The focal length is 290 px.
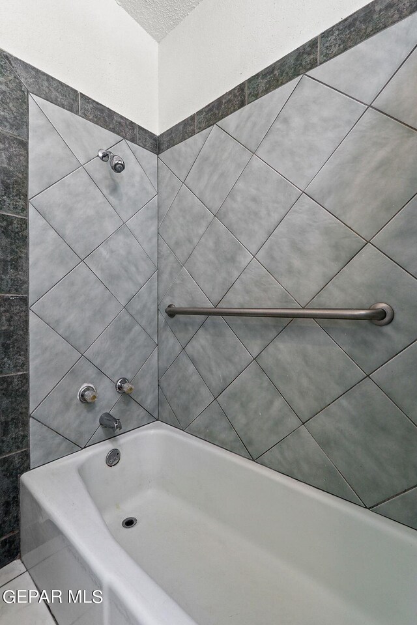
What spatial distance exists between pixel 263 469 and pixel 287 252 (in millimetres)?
779

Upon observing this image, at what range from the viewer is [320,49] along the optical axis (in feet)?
2.99

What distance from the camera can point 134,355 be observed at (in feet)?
4.52

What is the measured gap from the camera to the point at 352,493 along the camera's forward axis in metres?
0.88

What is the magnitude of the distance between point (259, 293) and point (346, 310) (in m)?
0.33

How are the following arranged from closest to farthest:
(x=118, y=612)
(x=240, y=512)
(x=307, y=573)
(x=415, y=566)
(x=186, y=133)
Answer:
1. (x=118, y=612)
2. (x=415, y=566)
3. (x=307, y=573)
4. (x=240, y=512)
5. (x=186, y=133)

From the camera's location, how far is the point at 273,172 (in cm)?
102

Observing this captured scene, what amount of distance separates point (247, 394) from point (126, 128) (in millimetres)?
1276

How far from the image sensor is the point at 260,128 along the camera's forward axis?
1.06 m

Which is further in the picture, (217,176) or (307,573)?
(217,176)

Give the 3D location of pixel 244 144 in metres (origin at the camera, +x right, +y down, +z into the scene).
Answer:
(0.14, -0.64, 1.11)

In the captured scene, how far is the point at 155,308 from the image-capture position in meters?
1.47

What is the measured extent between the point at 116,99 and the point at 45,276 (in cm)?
86

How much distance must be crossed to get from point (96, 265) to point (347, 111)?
1028 millimetres

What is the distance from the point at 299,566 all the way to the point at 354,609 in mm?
171

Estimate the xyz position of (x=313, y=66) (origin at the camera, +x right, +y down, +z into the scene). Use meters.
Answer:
(0.33, -0.78, 0.93)

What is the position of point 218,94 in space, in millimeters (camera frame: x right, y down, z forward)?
(42, -904, 1209)

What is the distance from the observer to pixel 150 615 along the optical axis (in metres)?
0.54

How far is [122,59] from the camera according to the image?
1.31 metres

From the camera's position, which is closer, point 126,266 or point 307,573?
point 307,573

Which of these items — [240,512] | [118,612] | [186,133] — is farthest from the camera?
[186,133]

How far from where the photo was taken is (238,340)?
3.75 feet

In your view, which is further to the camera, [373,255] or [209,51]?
[209,51]
